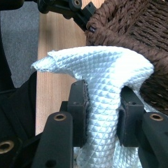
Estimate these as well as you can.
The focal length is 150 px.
**Question:** What distance separates the white quilted cloth at pixel (x=101, y=73) from the camera in cm?
**Answer:** 8.4 cm

**Question:** Camera-wise, point (x=50, y=79) or point (x=101, y=131), which is closer?
**Answer:** point (x=101, y=131)

**Question:** Is point (x=143, y=33) located more distant from the camera compared to point (x=107, y=159)?
**Answer:** yep

**Question:** Please tell me the depth of point (x=2, y=143) as seen from the camera. In cm, please.
**Answer:** 5.7 cm

**Question:** I'd like to know the distance between point (x=143, y=33) and the white quilted cloth at pixel (x=101, y=73). In cm, please.
**Answer:** 20.7 cm

**Question:** How far is point (x=50, y=79) from point (x=2, y=143) in cm?
**Answer:** 15.8 cm

**Question:** How far off is point (x=89, y=50) from whoever took this picture in cm?
**Answer:** 8.7 cm

